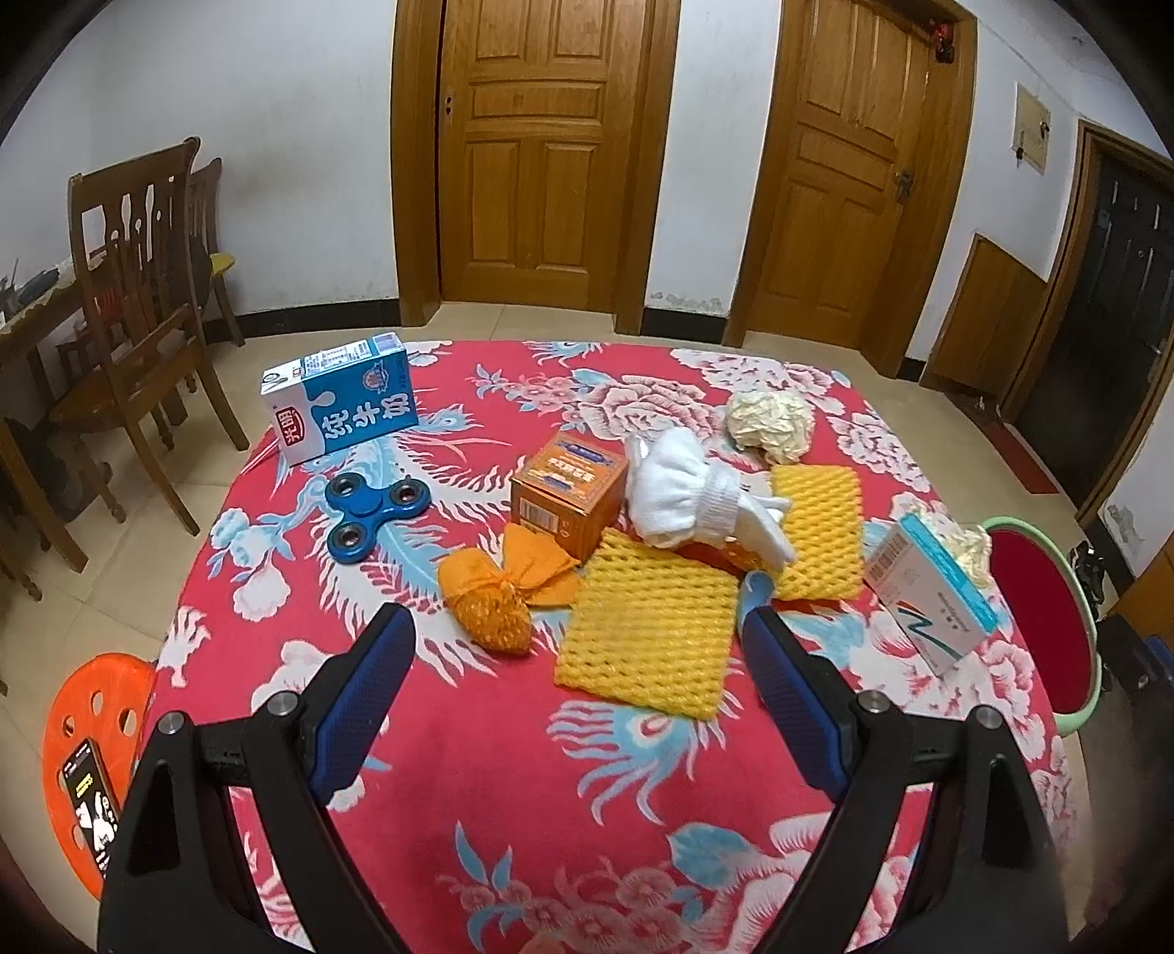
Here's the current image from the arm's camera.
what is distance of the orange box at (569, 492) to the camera 21.6 centimeters
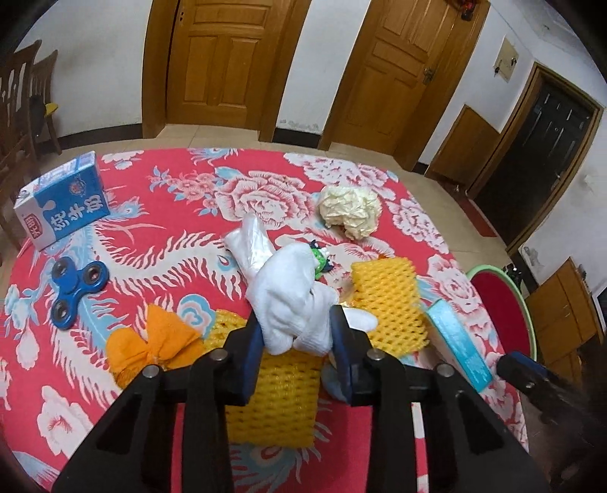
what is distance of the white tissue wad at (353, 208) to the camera 22.1 centimeters
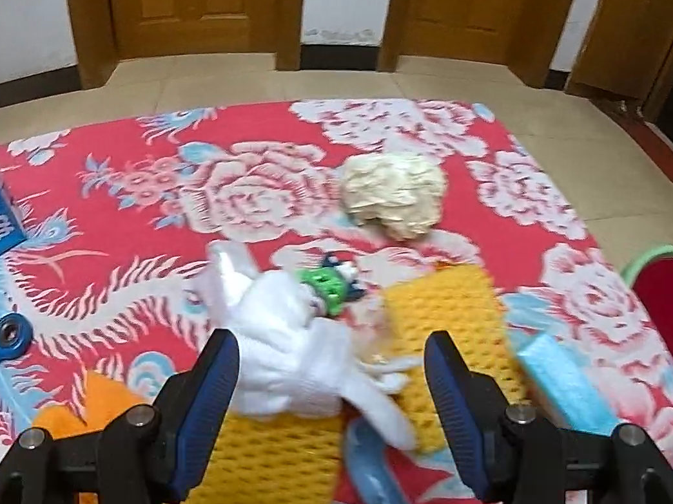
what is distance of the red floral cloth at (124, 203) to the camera 25.4 centimeters
